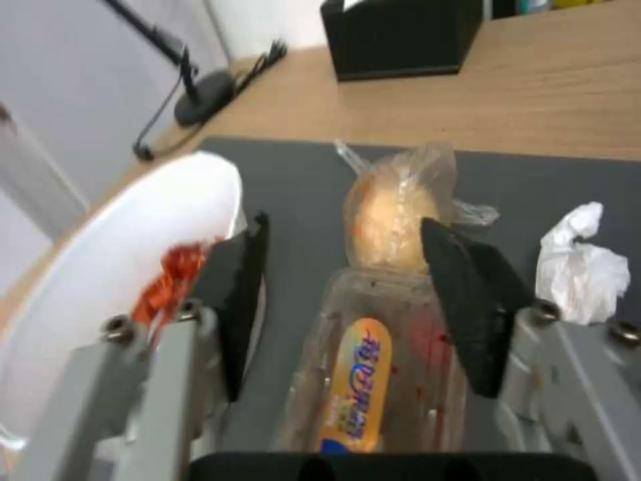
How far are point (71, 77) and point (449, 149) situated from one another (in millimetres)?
990

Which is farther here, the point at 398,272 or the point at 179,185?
the point at 179,185

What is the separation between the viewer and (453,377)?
22.1cm

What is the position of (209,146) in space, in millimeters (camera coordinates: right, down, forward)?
(-202, -125, 584)

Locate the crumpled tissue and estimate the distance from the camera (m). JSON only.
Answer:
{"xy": [581, 265], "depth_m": 0.208}

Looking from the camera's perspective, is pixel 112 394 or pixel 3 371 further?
pixel 3 371

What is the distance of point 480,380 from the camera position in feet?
0.29

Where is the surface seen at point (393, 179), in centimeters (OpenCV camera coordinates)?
(6.0, -3.7, 26.8)

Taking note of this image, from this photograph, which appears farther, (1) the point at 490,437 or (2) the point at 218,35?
(2) the point at 218,35

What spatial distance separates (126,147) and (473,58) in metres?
0.96

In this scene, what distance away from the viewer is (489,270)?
0.303ft

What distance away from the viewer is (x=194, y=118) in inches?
26.54

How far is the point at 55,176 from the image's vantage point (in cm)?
80.3

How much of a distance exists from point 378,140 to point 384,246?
0.611ft

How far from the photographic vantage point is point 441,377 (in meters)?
0.22

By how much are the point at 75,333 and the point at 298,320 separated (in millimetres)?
227

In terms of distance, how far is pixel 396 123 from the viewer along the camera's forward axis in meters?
0.43

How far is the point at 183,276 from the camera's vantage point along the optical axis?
30.7 cm
